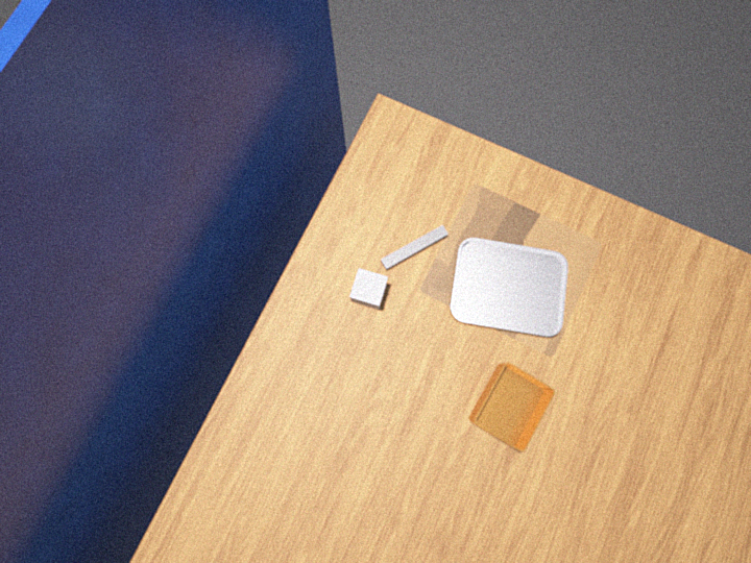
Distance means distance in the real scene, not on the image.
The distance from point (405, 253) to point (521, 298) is 9.4 in.
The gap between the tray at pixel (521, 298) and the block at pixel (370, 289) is 5.0 in.
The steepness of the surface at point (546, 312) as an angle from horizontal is 0°.
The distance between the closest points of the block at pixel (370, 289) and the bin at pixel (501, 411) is 9.7 in.
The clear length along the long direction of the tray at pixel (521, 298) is 8.1 in.
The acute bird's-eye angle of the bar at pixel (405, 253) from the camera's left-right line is 30°.
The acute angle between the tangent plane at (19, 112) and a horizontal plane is 90°.
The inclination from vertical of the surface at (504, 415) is 90°.
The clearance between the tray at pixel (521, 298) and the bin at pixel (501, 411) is 2.4 in.
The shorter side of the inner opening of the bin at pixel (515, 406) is 3.7 in.
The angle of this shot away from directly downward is 11°.
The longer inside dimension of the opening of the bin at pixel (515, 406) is 4.7 in.
